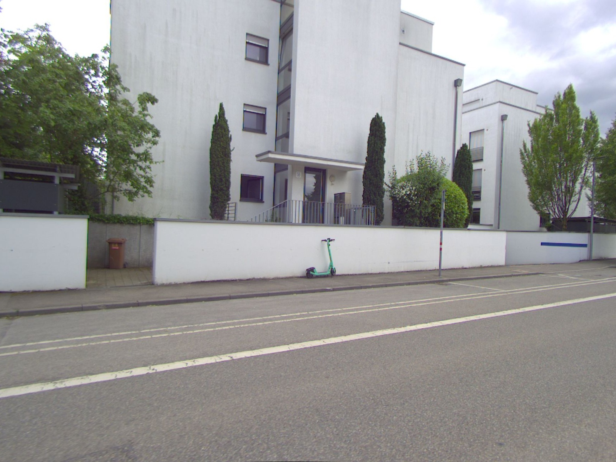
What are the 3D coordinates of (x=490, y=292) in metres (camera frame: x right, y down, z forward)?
(4.83, 1.58, 10.20)

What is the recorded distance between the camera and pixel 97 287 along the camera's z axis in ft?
28.1

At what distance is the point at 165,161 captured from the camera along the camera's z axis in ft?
47.3

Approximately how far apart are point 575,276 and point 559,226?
38.0 feet

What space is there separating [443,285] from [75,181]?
12.0 metres

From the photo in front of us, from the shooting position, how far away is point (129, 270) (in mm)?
10593

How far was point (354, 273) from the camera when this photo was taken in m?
12.7

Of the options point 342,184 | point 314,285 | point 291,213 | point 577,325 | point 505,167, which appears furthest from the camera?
point 505,167

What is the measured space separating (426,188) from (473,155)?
16.2m

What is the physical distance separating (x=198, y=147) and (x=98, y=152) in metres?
3.77

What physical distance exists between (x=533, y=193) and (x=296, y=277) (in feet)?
66.8

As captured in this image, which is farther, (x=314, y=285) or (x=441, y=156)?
(x=441, y=156)

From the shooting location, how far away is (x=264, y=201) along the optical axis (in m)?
16.5

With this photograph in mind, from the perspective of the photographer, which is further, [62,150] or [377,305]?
[62,150]

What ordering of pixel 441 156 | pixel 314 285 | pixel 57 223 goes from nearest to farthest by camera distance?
pixel 57 223
pixel 314 285
pixel 441 156

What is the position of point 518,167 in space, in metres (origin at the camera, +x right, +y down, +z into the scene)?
(15.86, -4.63, 29.20)

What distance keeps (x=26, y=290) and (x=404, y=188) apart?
40.6ft

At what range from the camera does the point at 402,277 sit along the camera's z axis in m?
12.4

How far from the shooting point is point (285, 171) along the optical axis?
15162 millimetres

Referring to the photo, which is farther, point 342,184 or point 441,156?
point 441,156

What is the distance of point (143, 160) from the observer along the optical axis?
553 inches

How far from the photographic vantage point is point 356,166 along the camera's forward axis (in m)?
15.1

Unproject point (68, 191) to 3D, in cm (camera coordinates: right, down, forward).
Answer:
(-759, -119, 1177)
